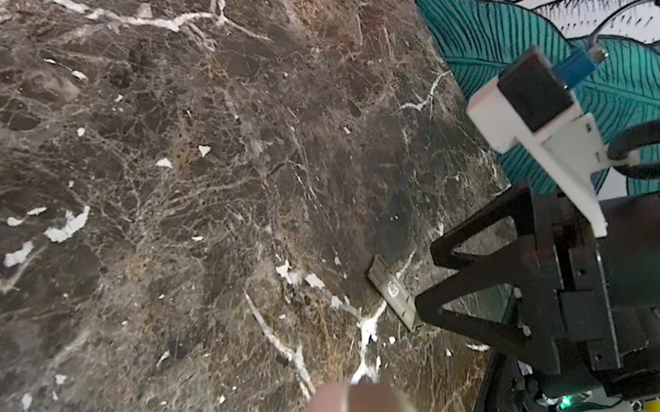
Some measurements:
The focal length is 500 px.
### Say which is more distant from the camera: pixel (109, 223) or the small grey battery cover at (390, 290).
The small grey battery cover at (390, 290), I'd say.

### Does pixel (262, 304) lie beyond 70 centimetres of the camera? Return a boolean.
false

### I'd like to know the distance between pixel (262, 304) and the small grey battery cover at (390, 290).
Straight line: 12.1 centimetres.

